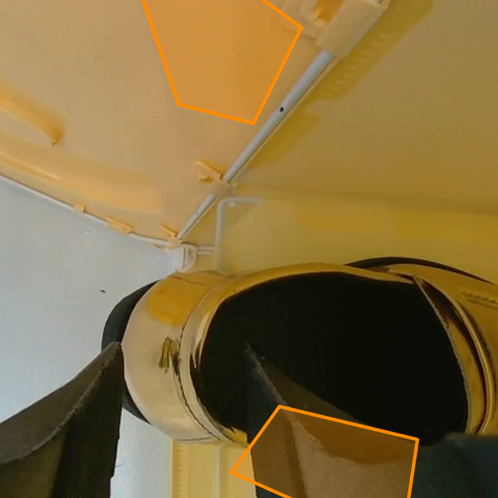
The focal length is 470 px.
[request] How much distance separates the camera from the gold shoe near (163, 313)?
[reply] about 172 mm
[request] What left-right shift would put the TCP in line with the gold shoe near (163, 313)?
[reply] left by 7 mm
